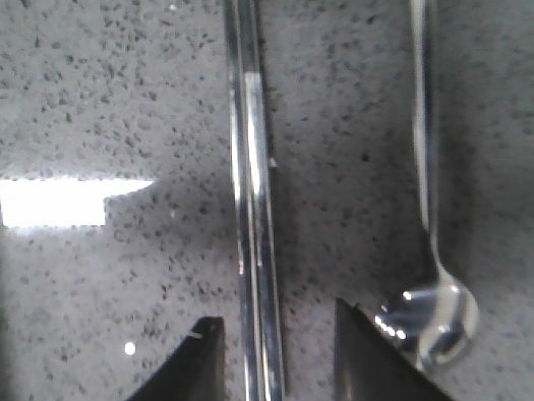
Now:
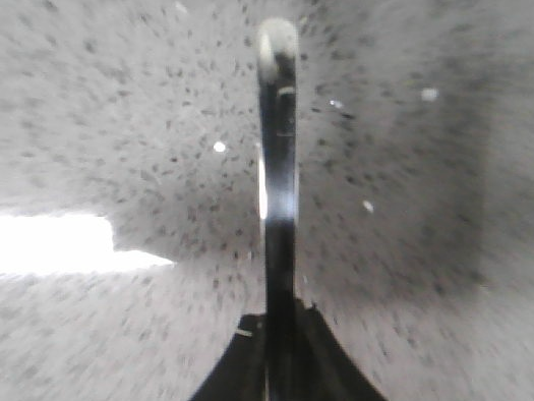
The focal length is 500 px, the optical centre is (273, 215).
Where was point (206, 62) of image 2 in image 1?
out of view
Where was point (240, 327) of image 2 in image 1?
on the gripper
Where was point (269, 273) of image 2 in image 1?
moved
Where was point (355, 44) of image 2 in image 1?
out of view
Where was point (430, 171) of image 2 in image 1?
out of view
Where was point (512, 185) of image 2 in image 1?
out of view
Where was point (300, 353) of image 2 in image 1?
on the gripper
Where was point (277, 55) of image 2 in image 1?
out of view
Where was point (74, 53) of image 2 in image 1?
out of view
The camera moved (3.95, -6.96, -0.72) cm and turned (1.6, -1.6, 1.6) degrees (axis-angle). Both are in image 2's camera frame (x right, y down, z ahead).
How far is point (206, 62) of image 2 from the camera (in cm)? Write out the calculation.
Match in image 1: out of view, so can't triangulate
Depth by eye ≈ 14.4 cm
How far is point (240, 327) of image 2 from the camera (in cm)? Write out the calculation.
Match in image 1: it moves with the camera, so can't triangulate
Depth by eye ≈ 10.6 cm
